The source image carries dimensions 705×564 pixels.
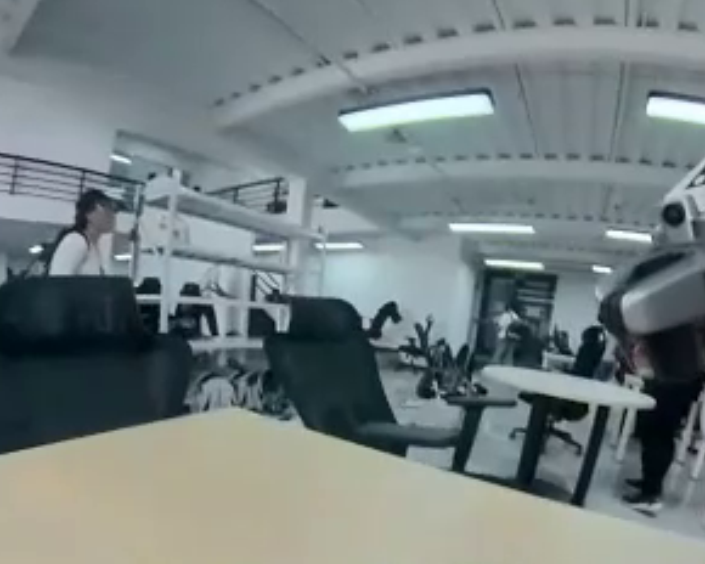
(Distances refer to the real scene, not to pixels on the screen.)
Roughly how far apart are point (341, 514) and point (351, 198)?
4.866 m

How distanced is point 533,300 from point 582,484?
3.536 meters

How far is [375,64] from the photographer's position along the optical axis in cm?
261.7

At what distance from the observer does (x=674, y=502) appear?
1.831 m

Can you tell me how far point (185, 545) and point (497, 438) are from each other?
3261 millimetres

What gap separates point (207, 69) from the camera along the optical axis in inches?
111.46

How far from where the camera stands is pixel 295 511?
1.134 ft

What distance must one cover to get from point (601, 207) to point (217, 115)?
4521mm

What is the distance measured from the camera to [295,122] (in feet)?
11.915

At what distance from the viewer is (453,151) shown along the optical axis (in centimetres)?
397.7

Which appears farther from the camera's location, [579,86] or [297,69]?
[297,69]

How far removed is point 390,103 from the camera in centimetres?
270.3

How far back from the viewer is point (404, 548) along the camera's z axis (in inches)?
11.51

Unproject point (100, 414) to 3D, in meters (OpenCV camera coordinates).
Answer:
(-0.498, 0.229, 0.606)

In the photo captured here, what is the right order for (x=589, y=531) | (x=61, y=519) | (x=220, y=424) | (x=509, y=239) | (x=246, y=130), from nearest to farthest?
(x=61, y=519) < (x=589, y=531) < (x=220, y=424) < (x=246, y=130) < (x=509, y=239)

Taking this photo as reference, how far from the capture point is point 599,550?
28.5 centimetres

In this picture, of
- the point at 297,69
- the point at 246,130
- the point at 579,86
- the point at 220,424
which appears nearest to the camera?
the point at 220,424

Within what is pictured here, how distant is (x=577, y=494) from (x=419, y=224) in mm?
3883

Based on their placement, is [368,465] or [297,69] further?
[297,69]

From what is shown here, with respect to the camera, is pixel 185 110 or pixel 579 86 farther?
pixel 185 110

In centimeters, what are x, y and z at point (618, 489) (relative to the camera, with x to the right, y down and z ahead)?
(190.4, 132.5, 194.0)

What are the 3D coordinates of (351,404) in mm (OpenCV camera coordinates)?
(-4, 402, 1168)

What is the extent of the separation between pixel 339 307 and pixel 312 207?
3.591m
